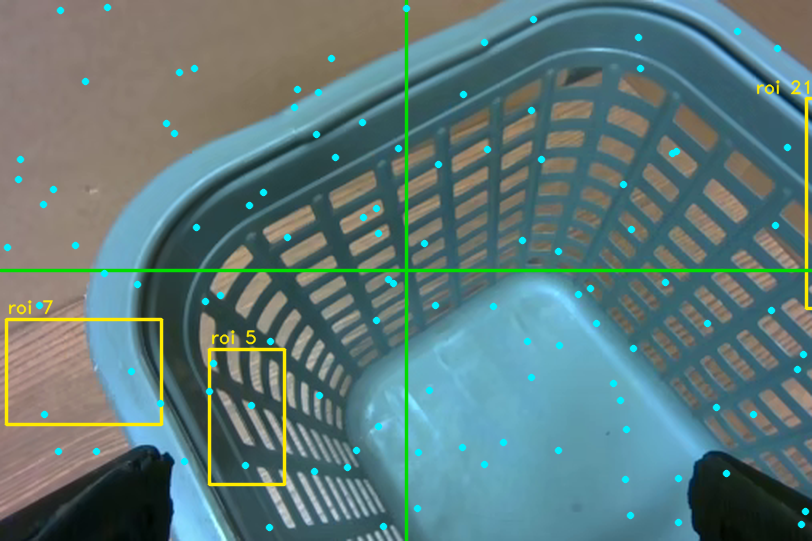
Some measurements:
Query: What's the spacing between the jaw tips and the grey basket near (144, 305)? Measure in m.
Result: 0.147 m.
